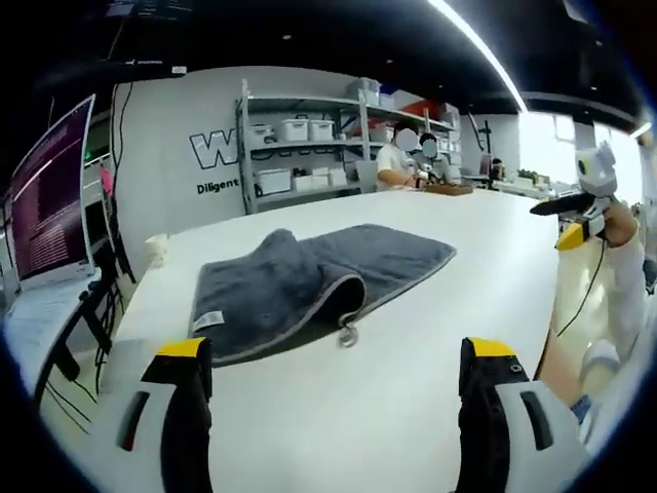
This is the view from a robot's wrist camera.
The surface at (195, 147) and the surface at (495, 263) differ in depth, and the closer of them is the surface at (495, 263).
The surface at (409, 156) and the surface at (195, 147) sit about 8 feet from each other.
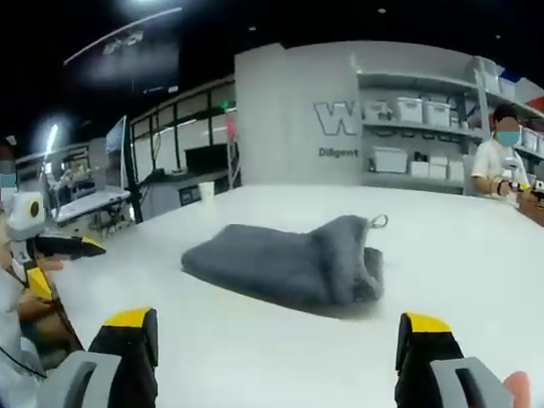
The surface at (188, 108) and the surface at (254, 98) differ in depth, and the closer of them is the surface at (254, 98).
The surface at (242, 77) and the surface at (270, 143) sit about 4 feet from each other.
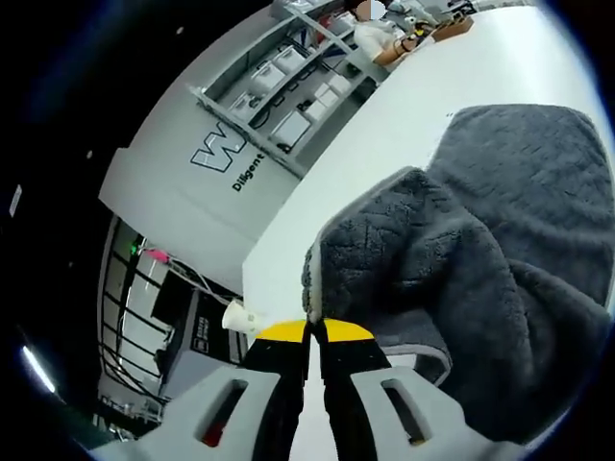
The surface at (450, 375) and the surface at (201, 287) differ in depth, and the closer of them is the surface at (450, 375).
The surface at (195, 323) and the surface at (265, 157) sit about 7 feet from each other.
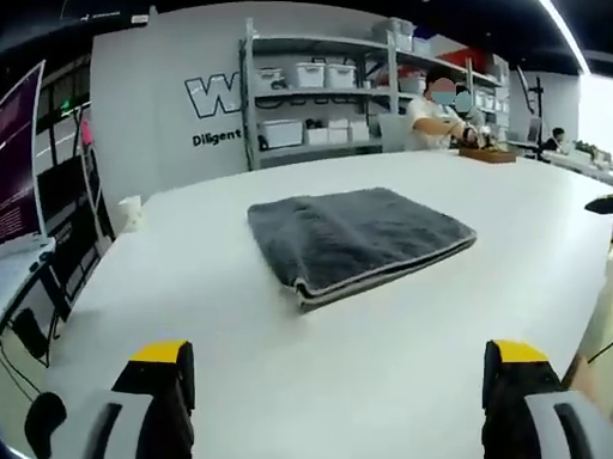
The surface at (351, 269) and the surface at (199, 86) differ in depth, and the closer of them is the surface at (351, 269).
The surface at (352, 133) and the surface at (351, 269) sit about 9 feet from each other.
